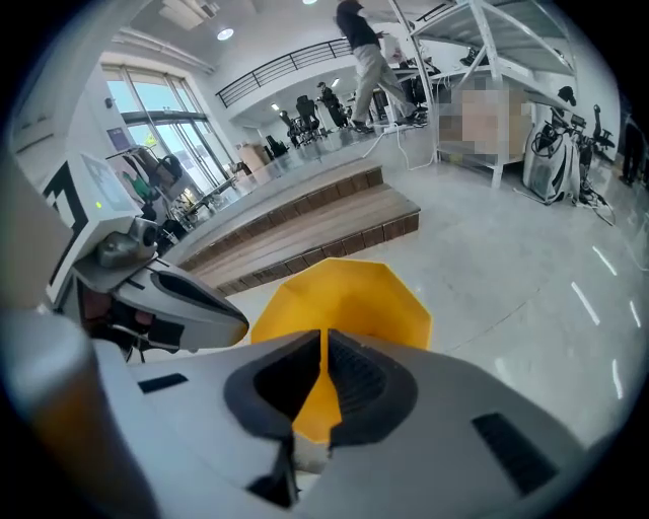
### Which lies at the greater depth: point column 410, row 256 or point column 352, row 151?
Point column 352, row 151.

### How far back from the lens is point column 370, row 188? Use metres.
0.786 m.

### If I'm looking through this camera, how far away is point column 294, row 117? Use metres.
3.191 m.

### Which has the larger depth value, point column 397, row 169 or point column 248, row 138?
Point column 248, row 138.

